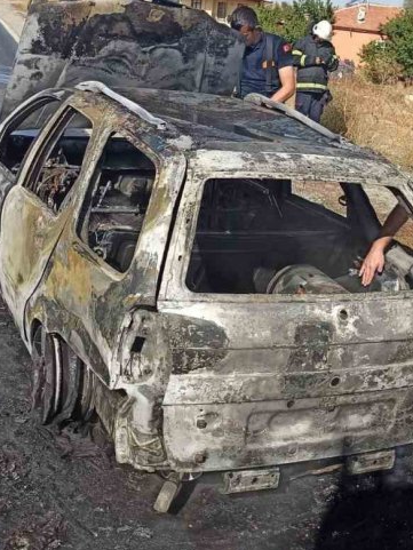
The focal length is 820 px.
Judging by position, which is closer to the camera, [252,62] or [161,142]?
[161,142]

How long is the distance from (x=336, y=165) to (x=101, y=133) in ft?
3.48

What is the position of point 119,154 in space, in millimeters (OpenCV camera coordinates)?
(-500, -699, 4771)

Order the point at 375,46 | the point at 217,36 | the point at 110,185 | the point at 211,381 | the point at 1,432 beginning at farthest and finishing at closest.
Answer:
1. the point at 375,46
2. the point at 217,36
3. the point at 110,185
4. the point at 1,432
5. the point at 211,381

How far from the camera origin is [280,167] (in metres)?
3.20

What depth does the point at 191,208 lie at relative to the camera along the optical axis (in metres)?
3.00

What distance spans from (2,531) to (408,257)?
208 centimetres

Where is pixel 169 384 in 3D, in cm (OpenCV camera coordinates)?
(-12, 37, 281)

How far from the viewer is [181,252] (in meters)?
2.92

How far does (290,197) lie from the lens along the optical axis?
4.80 meters

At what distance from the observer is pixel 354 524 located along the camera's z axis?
335cm

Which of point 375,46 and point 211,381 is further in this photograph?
point 375,46

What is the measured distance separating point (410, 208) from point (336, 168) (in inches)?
17.8

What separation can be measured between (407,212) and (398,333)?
2.54ft

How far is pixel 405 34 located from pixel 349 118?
23068mm

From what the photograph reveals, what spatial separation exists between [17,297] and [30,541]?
4.35ft

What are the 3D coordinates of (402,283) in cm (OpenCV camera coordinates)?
(89, 4, 368)

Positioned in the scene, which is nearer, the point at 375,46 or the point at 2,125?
the point at 2,125

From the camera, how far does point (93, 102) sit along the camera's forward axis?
393 centimetres

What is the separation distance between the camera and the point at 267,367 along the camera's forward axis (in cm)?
289

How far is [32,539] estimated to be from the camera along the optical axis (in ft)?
10.0

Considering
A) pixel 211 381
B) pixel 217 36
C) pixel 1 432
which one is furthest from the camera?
pixel 217 36

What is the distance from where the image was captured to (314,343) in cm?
293
